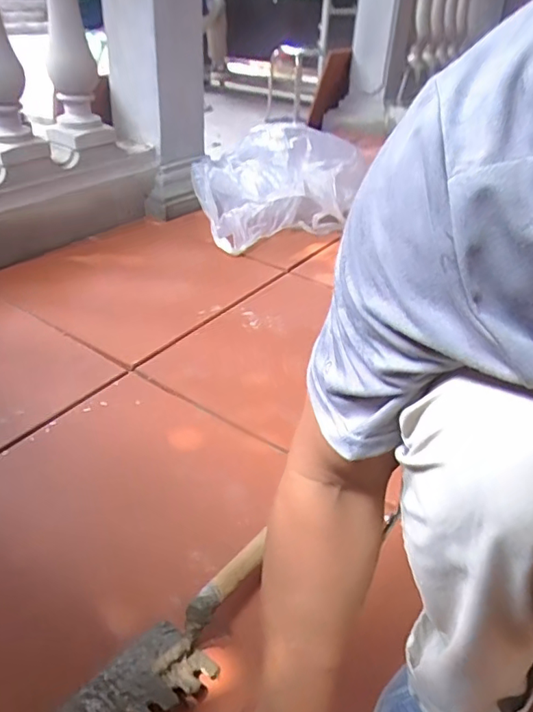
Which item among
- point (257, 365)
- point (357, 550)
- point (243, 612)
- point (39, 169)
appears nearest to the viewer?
point (357, 550)

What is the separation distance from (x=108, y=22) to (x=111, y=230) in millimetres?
478

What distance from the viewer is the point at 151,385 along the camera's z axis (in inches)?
35.87

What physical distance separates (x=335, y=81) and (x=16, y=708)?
2.44 m

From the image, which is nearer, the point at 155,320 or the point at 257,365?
the point at 257,365

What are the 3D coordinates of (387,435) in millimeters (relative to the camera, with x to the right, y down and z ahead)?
(68, 45, 303)

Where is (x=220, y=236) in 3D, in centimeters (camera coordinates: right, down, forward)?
(-11.7, -30.0, 135.0)

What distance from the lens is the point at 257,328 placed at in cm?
106.7

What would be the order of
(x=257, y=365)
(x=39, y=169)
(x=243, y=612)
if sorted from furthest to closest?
1. (x=39, y=169)
2. (x=257, y=365)
3. (x=243, y=612)

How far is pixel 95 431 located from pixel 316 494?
0.52 m

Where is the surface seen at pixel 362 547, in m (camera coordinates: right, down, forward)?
(0.072, 0.143, 0.401)

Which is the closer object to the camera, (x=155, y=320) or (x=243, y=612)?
(x=243, y=612)

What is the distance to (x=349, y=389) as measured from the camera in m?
0.30

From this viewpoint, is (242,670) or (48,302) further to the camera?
(48,302)

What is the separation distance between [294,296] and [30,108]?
2019mm

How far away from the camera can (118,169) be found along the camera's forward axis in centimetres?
144.4

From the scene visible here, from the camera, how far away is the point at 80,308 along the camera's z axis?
1.17 meters

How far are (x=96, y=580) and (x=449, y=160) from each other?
0.60 meters

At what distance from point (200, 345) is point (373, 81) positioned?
5.944 feet

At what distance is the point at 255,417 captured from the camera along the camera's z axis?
33.76 inches

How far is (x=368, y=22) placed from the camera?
213.6cm

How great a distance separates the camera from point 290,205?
1.45m

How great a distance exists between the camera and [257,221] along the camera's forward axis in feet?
4.57
